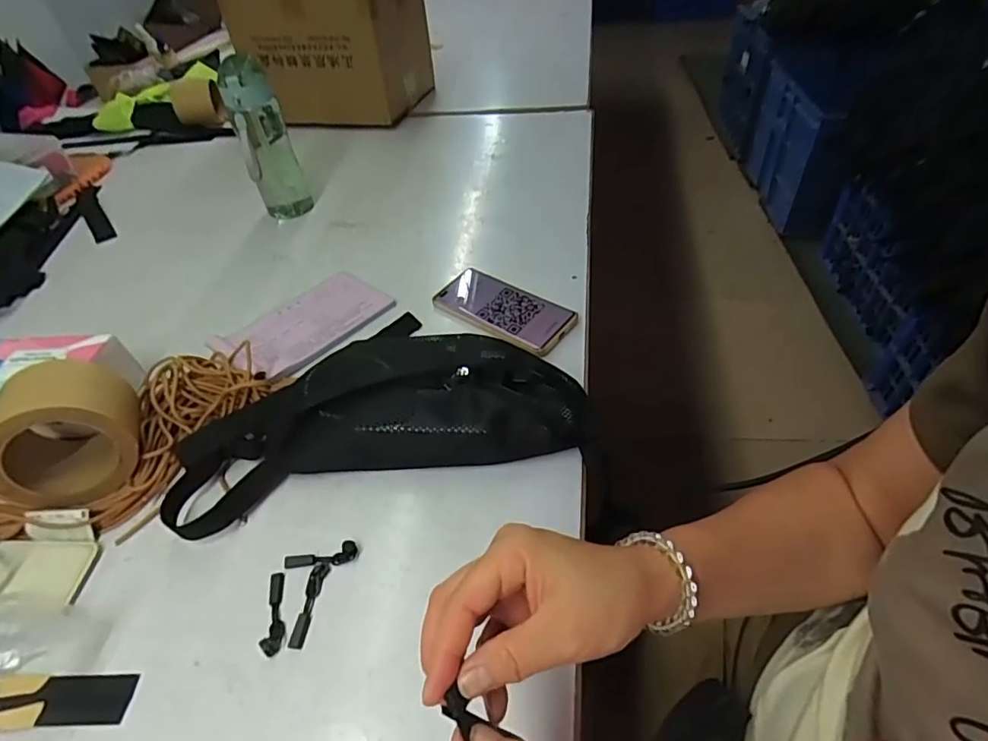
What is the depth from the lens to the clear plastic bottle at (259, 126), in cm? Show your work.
Opposite edges: (232, 53), (293, 218)
Physical size parallel to the image plane ~ 25.1 cm
Apparent size = sqrt((293 - 232)**2 + (218 - 53)**2) = 176 px
Focal length ~ 530 px
Depth = focal length * physical size / apparent size = 530 * 25.1 / 176 = 75.6 cm
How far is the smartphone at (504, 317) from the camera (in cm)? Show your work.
Opposite edges: (447, 283), (563, 337)
Physical size parallel to the image plane ~ 14.9 cm
Apparent size = sqrt((563 - 447)**2 + (337 - 283)**2) = 128 px
Depth = focal length * physical size / apparent size = 530 * 14.9 / 128 = 61.7 cm
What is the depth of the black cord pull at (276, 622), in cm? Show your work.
Opposite edges: (283, 573), (268, 658)
Physical size parallel to the image plane ~ 6.5 cm
Apparent size = sqrt((283 - 268)**2 + (658 - 573)**2) = 86 px
Depth = focal length * physical size / apparent size = 530 * 6.5 / 86 = 40.1 cm
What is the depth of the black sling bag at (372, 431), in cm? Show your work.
Opposite edges: (163, 500), (587, 396)
Physical size parallel to the image plane ~ 40.5 cm
Apparent size = sqrt((587 - 163)**2 + (500 - 396)**2) = 437 px
Depth = focal length * physical size / apparent size = 530 * 40.5 / 437 = 49.1 cm
